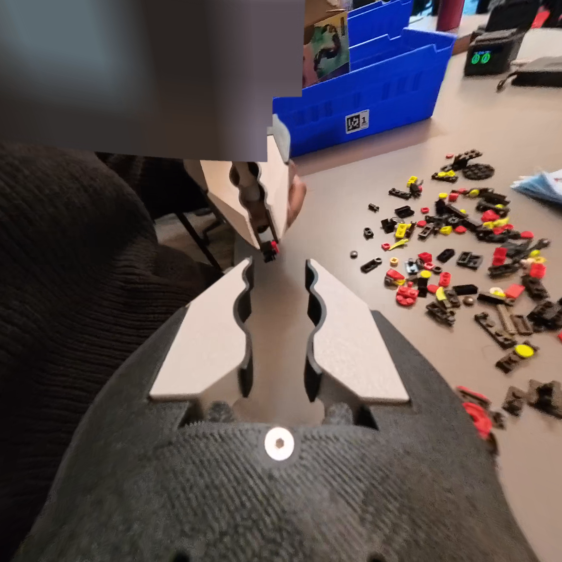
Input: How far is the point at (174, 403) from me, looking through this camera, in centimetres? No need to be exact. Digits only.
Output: 6
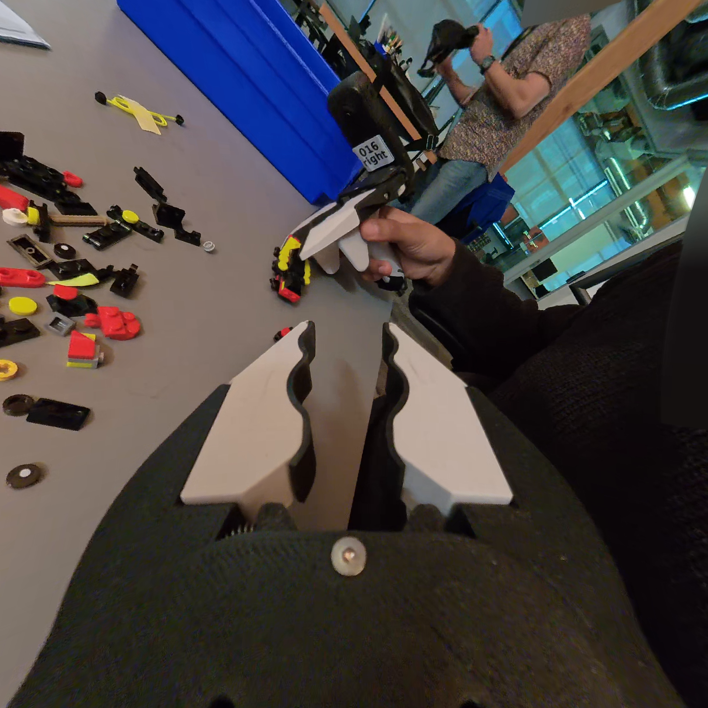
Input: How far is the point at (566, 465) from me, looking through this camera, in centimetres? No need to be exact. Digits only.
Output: 18
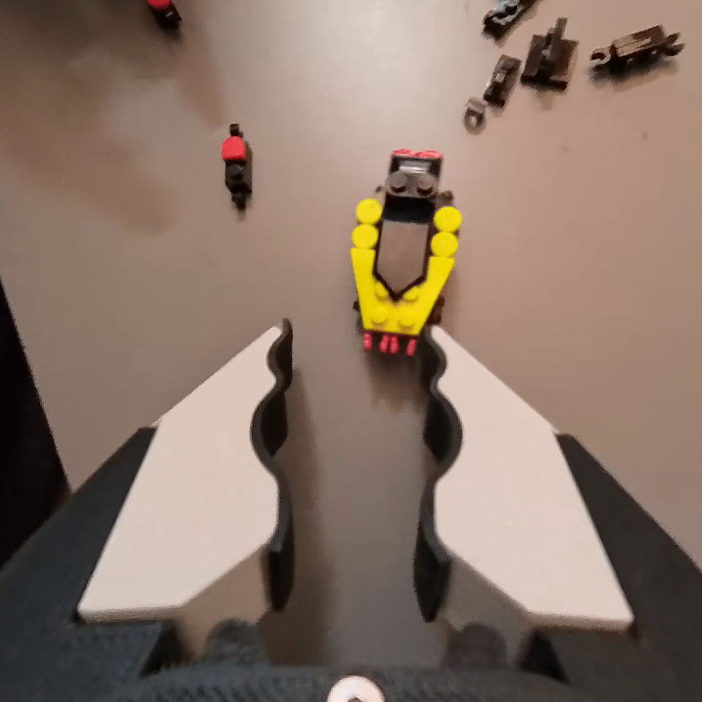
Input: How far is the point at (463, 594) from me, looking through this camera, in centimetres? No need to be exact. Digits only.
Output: 7
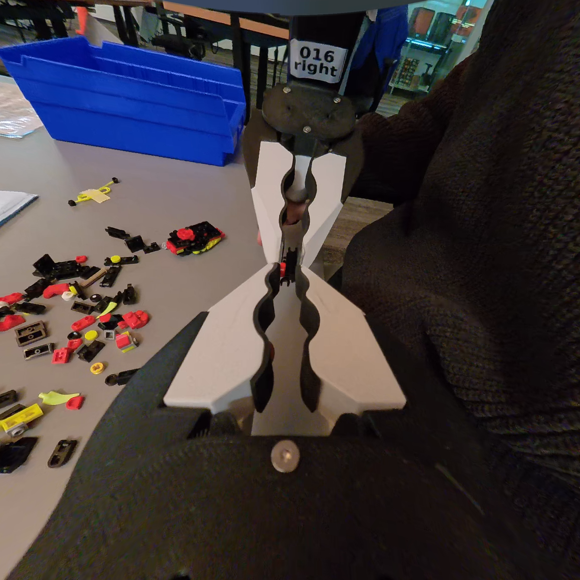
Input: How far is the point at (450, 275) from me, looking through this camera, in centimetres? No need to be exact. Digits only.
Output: 18
